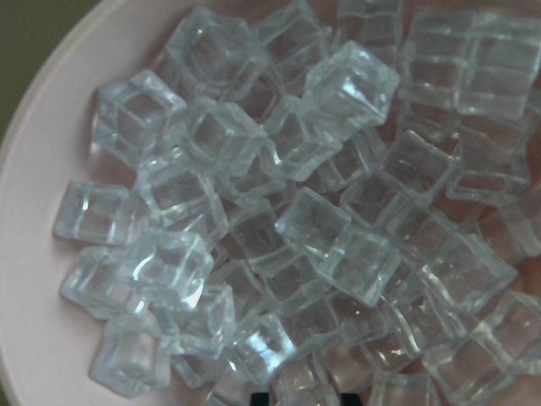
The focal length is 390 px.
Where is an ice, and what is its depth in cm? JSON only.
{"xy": [98, 213], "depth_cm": 13.1}
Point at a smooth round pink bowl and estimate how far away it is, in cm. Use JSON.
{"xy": [49, 338], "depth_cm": 12.4}
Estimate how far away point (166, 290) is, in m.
0.133
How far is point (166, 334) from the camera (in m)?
0.145
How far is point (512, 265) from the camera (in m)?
0.152
